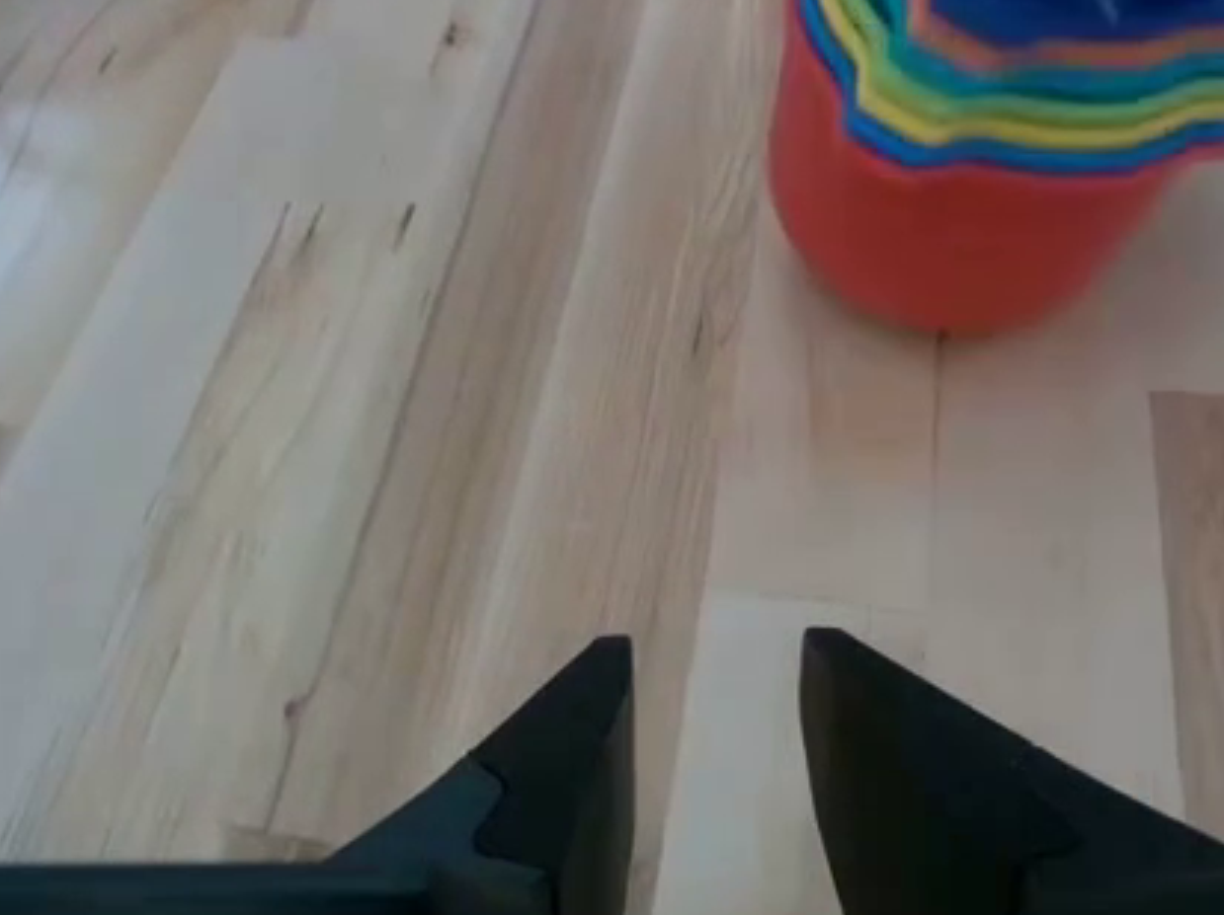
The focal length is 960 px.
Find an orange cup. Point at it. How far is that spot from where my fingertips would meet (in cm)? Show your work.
Where the fingertips would meet: pixel (715, 675), depth ≈ 11.0 cm
Orange cup: pixel (961, 247), depth ≈ 18.3 cm
Forward = object depth - fingertip depth = 18.3 - 11.0 = 7.3 cm
Right of the fingertips ≈ 5.4 cm
Down from the fingertips ≈ -6.9 cm
Distance = sqrt(forward^2 + right^2 + down^2) = sqrt(7.3^2 + 5.4^2 + (-6.9)^2) = 11.4 cm
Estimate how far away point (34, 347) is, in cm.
25.3
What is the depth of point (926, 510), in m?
0.195
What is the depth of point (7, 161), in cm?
29.3
